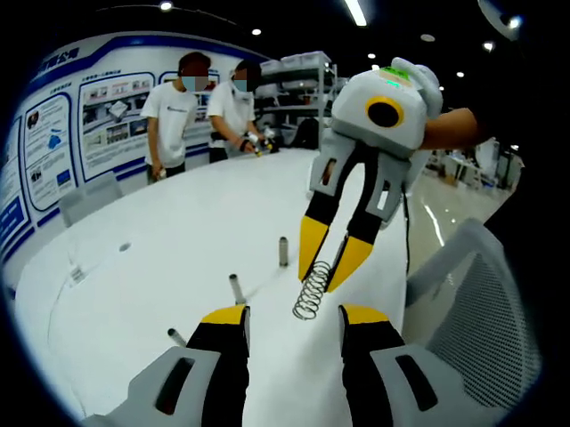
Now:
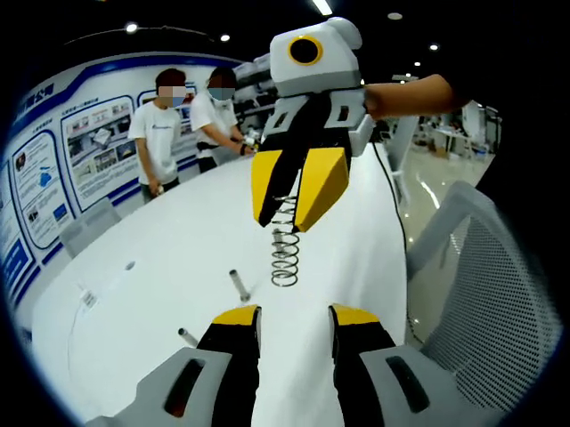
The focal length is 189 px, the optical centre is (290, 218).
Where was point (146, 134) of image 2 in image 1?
[159, 115]
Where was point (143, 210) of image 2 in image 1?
[146, 191]
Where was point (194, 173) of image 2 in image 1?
[203, 161]
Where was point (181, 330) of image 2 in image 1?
[171, 330]
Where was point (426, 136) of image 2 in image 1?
[437, 161]
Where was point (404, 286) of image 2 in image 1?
[402, 311]
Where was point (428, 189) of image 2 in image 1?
[431, 213]
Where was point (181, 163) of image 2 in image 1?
[190, 149]
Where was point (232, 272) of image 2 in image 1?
[231, 277]
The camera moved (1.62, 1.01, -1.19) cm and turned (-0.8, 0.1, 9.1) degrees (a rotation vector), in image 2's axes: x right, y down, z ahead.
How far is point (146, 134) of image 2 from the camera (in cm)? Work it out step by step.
Match in image 1: (159, 115)
Lens distortion: too large to triangulate
Estimated depth ≈ 83.5 cm
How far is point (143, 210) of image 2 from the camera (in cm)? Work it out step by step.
Match in image 1: (146, 191)
Lens distortion: too large to triangulate
Estimated depth ≈ 76.6 cm
